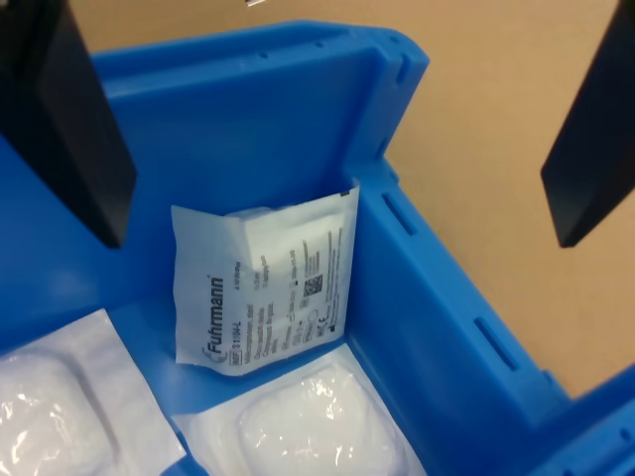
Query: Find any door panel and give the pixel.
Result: I can't tell, because I don't see any door panel.
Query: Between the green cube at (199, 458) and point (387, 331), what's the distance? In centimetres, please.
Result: No green cube in view, so I can't say.
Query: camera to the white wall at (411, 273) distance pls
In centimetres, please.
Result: I'd need a view that shows the white wall, and this one doesn't.
